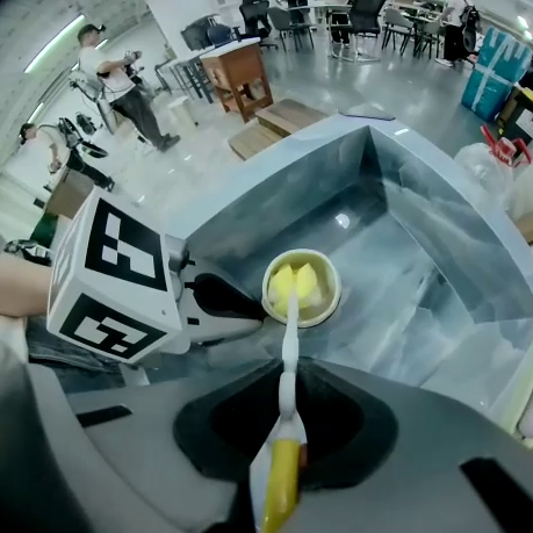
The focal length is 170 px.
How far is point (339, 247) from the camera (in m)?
0.276
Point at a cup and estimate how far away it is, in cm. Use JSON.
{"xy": [326, 303], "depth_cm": 19.5}
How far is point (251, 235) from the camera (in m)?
0.256
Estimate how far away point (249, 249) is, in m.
0.282
